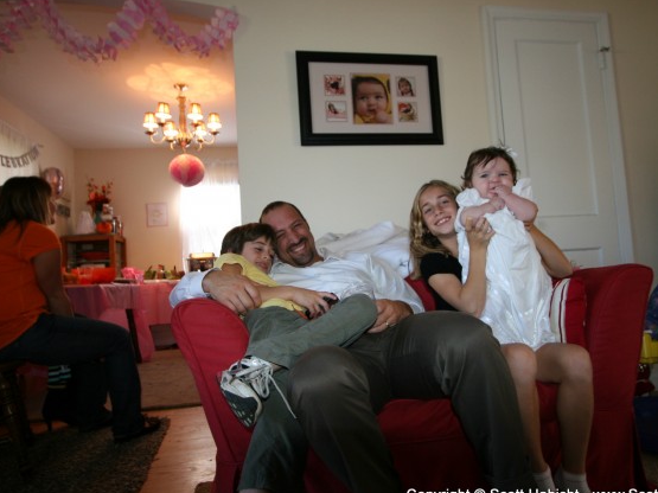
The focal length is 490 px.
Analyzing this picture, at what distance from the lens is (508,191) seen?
1.65 m

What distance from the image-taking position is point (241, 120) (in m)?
2.63

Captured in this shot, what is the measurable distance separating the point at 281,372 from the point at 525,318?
31.2 inches

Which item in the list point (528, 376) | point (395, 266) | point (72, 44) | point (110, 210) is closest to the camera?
point (528, 376)

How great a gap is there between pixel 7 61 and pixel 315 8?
3.11 meters

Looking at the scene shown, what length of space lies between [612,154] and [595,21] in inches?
33.6

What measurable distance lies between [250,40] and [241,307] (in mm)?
1794

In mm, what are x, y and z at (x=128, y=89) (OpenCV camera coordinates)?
(-2025, -1592, 4999)

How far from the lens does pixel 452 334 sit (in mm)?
1222

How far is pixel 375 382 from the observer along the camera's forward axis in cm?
132

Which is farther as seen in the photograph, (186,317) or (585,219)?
(585,219)

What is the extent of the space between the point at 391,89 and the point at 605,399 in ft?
6.38

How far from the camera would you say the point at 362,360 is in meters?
1.36

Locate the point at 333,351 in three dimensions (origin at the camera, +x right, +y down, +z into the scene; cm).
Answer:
(1, 26, 120)

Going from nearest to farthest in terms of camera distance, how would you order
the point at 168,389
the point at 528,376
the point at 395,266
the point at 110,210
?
1. the point at 528,376
2. the point at 395,266
3. the point at 168,389
4. the point at 110,210

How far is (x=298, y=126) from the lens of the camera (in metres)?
2.65

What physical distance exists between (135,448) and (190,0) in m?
2.28

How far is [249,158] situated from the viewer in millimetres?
2604

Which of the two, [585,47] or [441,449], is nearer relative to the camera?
[441,449]

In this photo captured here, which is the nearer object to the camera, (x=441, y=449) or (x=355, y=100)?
(x=441, y=449)

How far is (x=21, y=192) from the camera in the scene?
231 cm

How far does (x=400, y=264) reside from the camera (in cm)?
203

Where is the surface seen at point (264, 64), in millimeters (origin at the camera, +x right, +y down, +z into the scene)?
(-348, -995, 2663)
